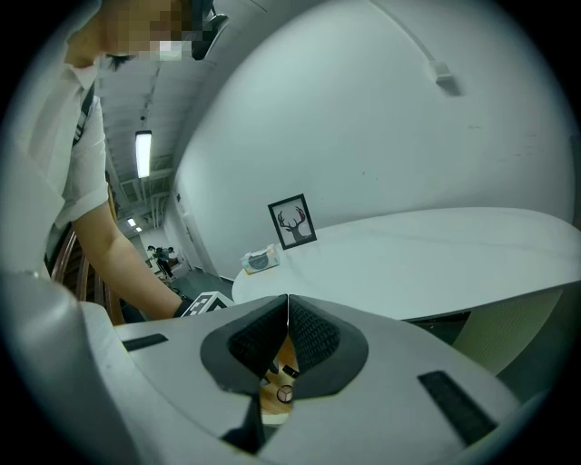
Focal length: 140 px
> The small pale box located at (259, 262) closer than 82 centimeters to the lens? Answer yes or no.
yes
> The spot at (359, 316) closer than 10 centimeters to the lens? Answer yes or no.
yes
> The spot at (402, 306) closer than 8 centimeters to the lens? Answer yes or no.
no
> The spot at (176, 251) closer than 1000 centimeters to the lens? Answer yes or no.
yes
> The spot at (243, 218) closer than 300 centimeters to the lens? Answer yes or no.
yes
